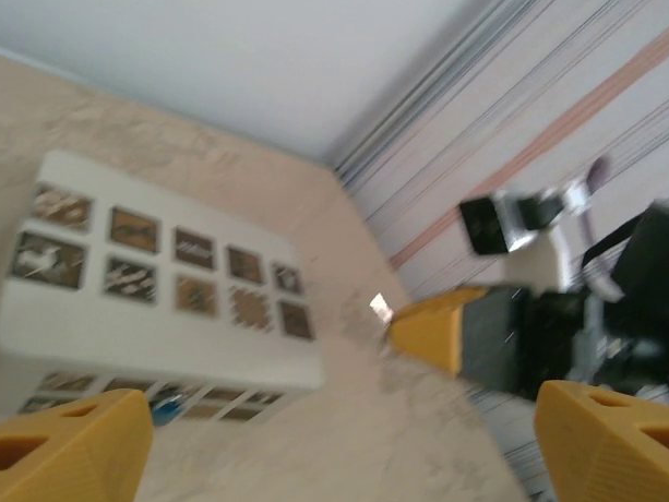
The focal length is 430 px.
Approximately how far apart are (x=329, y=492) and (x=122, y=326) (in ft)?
0.862

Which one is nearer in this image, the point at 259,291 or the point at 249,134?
the point at 259,291

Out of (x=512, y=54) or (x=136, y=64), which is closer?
(x=136, y=64)

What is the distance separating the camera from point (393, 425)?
1.760 feet

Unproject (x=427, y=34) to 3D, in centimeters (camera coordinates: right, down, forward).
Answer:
(18.5, -43.1, 83.7)

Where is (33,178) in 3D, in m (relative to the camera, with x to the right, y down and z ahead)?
(-0.285, -0.069, 0.398)

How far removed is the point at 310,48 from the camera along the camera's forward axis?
74.8 cm

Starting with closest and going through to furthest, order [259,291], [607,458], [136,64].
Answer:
1. [607,458]
2. [259,291]
3. [136,64]

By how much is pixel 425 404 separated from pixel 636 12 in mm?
695

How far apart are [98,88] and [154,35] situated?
130 millimetres

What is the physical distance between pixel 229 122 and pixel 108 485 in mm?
799

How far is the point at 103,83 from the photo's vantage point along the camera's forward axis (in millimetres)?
638

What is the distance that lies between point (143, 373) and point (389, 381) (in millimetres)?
388

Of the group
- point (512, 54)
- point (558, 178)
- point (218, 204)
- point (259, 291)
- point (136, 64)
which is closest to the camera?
point (259, 291)

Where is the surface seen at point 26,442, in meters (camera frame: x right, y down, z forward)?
(-0.052, 0.033, 0.072)

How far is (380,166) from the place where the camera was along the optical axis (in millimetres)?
937

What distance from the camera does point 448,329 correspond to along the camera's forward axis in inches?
8.87

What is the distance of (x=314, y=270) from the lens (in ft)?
2.086

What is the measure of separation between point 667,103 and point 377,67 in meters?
0.495

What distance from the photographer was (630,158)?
0.656m

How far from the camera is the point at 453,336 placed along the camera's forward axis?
8.84 inches

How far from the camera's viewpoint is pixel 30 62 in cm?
50.0

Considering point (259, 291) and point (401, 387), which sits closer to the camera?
point (259, 291)
